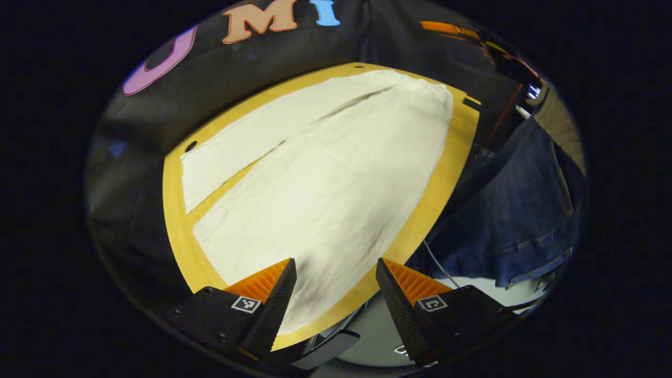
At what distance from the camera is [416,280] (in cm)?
9.2

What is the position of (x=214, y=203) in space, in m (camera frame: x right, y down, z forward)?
(-0.222, 0.029, 0.250)

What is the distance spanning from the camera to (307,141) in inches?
12.26

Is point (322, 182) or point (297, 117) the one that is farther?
point (297, 117)

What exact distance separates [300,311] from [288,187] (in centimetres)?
20.5

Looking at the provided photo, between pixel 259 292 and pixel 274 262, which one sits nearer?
pixel 259 292

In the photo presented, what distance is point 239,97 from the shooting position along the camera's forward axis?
0.474 metres

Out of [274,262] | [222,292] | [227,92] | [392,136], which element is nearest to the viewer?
[222,292]

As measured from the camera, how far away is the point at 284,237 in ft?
0.696

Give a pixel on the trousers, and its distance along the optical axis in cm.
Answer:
(336, 179), 25.5 cm

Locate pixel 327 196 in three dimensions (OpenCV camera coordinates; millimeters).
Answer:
(-12, 12, 240)

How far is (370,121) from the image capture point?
0.324m

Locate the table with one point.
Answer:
(175, 210)

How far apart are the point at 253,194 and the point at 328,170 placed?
0.133m

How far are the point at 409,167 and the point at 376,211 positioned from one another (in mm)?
105

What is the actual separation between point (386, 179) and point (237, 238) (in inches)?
9.83

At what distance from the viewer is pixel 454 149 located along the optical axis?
0.878 feet

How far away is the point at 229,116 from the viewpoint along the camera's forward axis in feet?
1.386

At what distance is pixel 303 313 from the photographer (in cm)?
15.0
